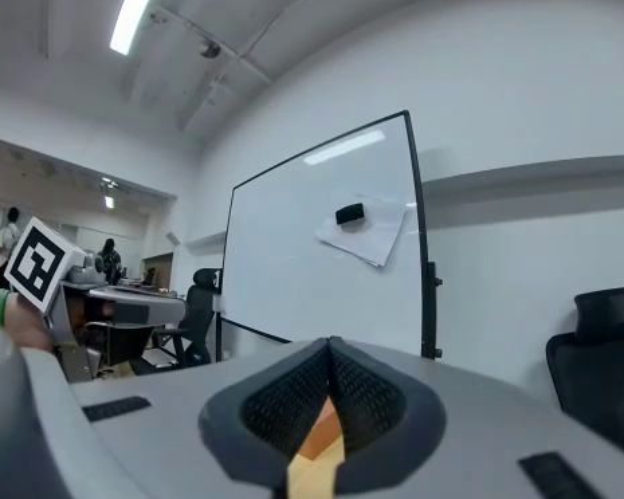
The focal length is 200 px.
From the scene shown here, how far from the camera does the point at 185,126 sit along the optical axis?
7.642 ft

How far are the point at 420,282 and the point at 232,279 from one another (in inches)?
39.07

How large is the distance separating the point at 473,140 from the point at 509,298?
0.611 meters

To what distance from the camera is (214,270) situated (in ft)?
5.231

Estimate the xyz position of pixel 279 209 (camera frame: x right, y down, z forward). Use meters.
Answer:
(-0.157, -0.190, 0.962)

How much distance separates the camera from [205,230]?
1.940 m

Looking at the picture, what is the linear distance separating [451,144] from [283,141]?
108.9 centimetres

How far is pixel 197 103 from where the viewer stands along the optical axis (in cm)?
204.7

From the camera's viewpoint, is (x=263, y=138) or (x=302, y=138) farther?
(x=263, y=138)

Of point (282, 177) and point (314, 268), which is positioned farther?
point (282, 177)

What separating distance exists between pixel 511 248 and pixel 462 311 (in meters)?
0.311

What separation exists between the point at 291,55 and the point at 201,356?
104.02 inches

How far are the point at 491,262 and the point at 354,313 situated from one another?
1.842 feet

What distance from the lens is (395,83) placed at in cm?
80.9

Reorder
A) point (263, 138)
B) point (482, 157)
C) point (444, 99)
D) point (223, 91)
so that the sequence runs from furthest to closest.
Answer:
point (223, 91)
point (263, 138)
point (444, 99)
point (482, 157)

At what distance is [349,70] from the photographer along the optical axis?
104.1cm

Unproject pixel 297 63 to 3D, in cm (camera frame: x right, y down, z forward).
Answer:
(-18.0, -177.5, 151.5)

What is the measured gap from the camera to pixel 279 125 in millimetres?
1416

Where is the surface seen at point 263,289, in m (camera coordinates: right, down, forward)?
(-0.232, 0.190, 0.956)

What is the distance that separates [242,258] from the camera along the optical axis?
1.117 m

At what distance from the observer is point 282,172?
1000 millimetres

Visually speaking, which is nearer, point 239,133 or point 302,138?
point 302,138

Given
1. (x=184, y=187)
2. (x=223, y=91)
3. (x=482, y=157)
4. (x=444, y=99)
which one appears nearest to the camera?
(x=482, y=157)
